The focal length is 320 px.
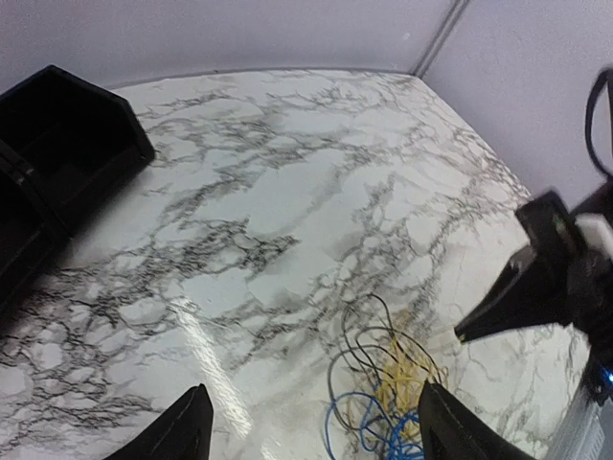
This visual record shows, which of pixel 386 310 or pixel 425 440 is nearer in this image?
pixel 425 440

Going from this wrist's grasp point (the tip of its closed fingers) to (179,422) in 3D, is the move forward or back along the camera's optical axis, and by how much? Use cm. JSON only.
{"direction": "back", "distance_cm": 2.3}

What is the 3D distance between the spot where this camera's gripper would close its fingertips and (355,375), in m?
0.188

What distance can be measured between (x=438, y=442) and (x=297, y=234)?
10.44 inches

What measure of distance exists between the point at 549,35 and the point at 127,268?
32.91 inches

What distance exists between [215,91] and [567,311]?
477 millimetres

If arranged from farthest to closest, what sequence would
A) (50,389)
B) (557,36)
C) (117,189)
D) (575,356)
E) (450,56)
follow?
1. (450,56)
2. (557,36)
3. (575,356)
4. (117,189)
5. (50,389)

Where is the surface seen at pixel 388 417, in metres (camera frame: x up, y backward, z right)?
(-0.159, -0.250, 0.067)

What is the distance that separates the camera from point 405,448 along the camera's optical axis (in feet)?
0.768

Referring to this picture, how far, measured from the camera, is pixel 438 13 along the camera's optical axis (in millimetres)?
607

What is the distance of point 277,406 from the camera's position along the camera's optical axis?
0.230m

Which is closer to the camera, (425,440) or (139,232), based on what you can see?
(425,440)

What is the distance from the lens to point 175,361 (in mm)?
224

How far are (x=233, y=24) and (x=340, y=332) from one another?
0.465 m

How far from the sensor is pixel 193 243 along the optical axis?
28.5 cm

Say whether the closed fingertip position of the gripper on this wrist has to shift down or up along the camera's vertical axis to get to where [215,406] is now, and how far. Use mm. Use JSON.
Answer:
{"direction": "down", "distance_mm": 76}

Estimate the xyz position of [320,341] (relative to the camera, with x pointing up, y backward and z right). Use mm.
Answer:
(-92, -272, 7)

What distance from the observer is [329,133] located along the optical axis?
0.447 metres

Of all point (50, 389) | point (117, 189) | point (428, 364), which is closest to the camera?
point (50, 389)

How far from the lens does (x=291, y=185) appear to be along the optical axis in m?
0.365

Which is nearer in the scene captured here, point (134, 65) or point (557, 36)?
point (134, 65)

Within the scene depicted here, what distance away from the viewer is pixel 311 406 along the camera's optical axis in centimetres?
23.7

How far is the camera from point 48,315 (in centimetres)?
20.1

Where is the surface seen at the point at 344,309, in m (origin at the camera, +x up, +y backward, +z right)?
(-0.068, -0.298, 0.030)

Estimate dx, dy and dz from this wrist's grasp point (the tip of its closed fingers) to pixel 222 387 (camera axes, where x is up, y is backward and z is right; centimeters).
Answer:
(-6.4, -13.2, -7.0)

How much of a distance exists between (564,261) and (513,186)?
0.517 meters

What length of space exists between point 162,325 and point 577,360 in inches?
22.30
